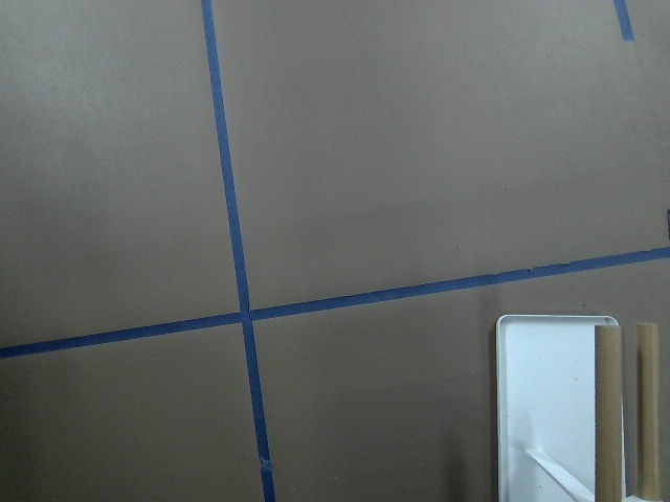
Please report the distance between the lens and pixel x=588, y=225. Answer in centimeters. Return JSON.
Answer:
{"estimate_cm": 45.0}
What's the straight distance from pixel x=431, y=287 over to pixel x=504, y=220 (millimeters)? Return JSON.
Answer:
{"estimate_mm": 92}
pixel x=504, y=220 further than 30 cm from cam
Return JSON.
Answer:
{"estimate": true}
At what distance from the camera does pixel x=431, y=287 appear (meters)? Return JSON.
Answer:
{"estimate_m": 0.451}
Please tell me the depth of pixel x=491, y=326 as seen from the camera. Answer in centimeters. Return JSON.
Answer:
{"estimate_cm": 44.5}
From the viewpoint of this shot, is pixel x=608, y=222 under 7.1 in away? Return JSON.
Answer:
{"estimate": false}
